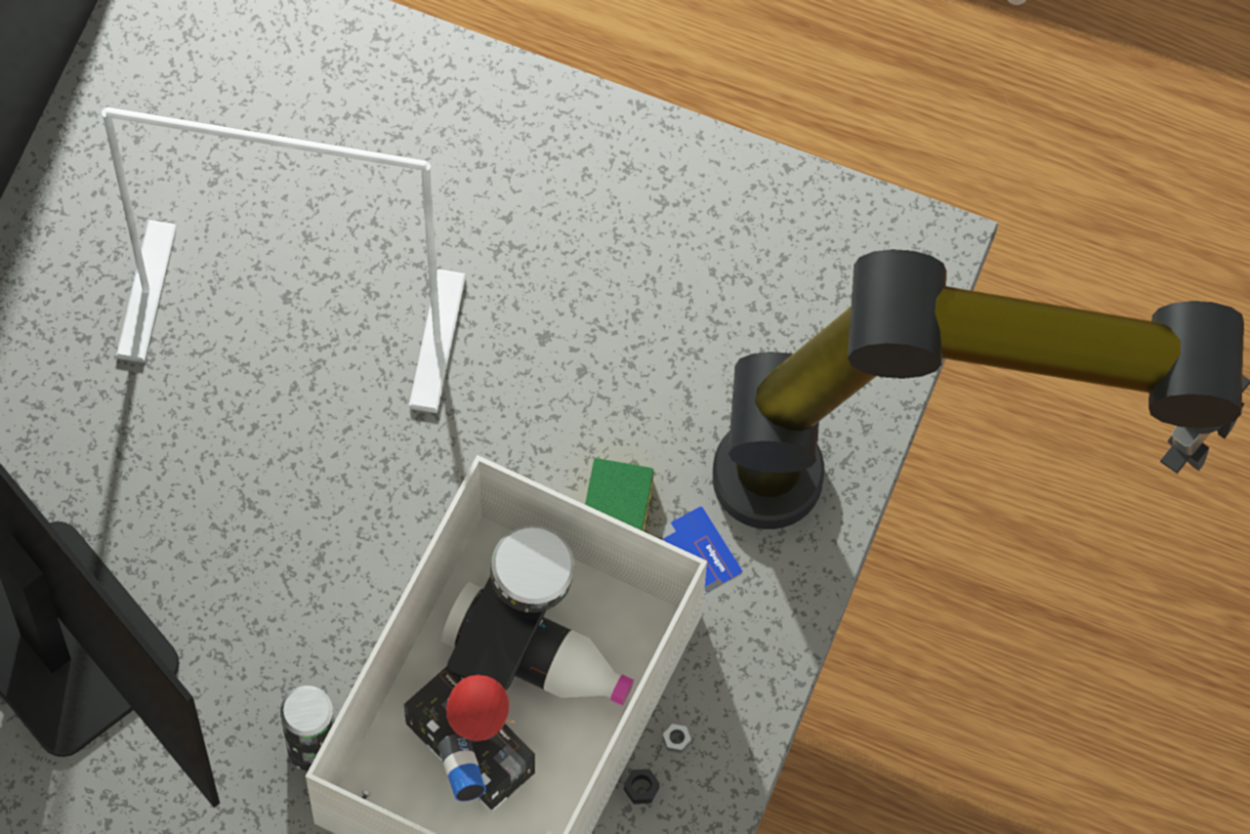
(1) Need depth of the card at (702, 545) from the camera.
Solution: 15.5 ft
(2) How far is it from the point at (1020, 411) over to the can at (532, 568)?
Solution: 3.8 ft
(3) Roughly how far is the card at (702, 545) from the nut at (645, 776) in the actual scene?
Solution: 0.9 ft
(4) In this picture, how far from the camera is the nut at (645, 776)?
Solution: 15.2 ft
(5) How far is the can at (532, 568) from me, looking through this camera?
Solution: 15.0 ft
